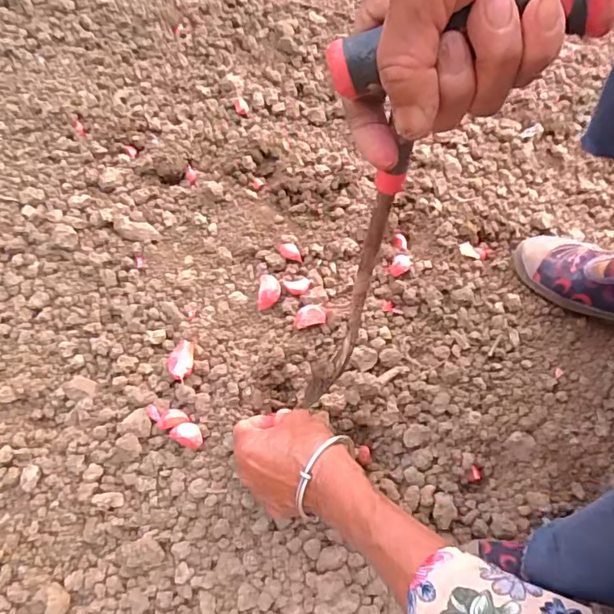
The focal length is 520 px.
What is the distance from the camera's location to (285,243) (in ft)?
1.85

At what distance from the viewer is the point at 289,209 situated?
0.60 m

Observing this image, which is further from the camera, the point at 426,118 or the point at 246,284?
the point at 246,284

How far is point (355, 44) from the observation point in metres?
0.23

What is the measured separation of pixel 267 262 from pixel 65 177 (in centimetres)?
26.8

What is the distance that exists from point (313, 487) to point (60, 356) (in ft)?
0.97

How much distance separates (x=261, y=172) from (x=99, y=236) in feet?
0.66

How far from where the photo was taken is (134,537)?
0.45 m

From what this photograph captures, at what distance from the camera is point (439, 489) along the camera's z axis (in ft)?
1.51

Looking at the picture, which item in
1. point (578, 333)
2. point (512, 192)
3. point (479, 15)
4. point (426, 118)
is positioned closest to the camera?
point (479, 15)

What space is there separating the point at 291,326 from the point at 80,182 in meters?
0.31

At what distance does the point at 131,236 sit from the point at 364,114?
387 millimetres

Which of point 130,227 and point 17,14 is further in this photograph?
point 17,14

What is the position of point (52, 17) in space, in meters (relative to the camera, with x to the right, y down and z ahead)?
(-0.367, -0.419, 0.744)

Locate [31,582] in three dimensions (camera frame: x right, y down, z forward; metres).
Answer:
(-0.224, 0.224, 0.419)

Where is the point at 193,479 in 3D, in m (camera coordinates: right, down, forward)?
(-0.100, 0.153, 0.457)

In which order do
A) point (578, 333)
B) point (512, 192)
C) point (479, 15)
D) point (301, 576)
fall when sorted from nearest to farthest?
point (479, 15), point (301, 576), point (578, 333), point (512, 192)

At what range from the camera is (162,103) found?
2.209 feet

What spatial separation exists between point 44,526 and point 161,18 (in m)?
0.68

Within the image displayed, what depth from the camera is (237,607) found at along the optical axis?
414 mm

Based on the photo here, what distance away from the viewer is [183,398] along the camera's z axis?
48.3 centimetres

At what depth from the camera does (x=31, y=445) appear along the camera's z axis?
47.1cm
